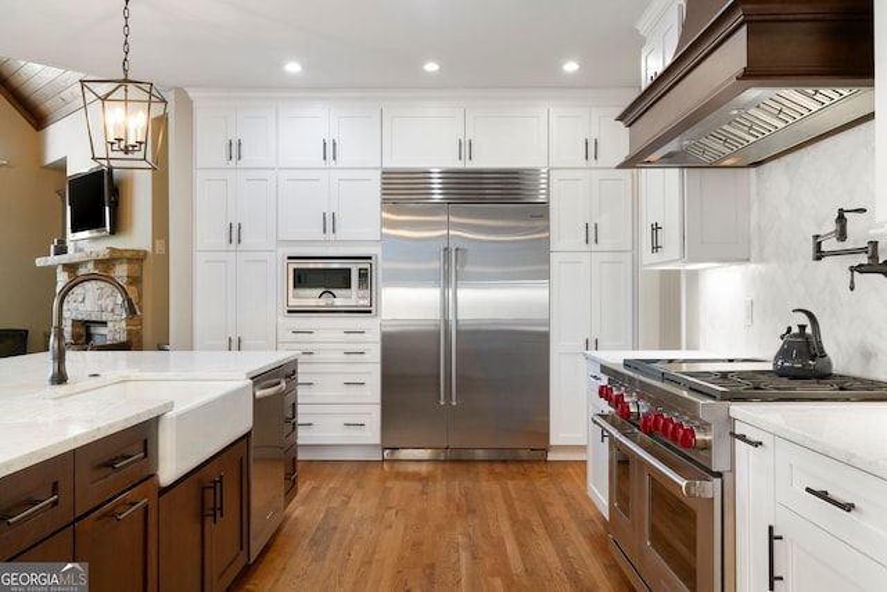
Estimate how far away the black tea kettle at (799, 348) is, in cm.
197.9
